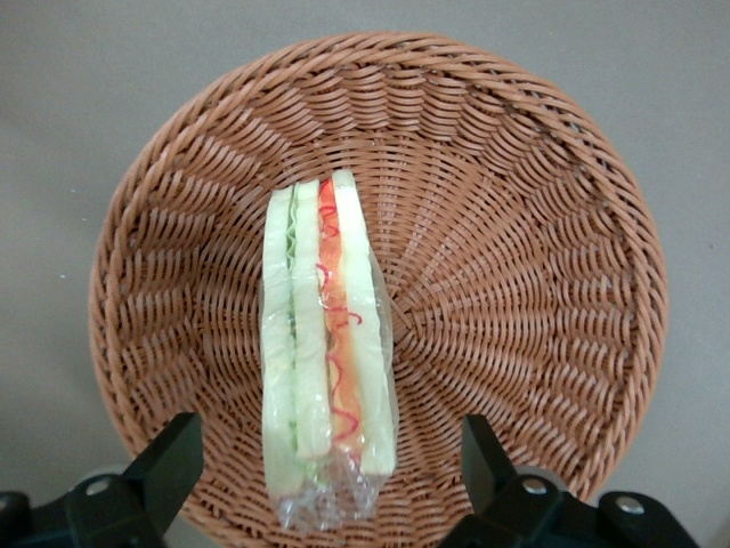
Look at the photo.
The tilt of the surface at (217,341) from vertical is 87°.
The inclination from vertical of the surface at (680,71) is 90°.
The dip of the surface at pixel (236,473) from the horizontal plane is 56°.
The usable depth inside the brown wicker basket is 46mm.
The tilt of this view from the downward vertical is 10°.
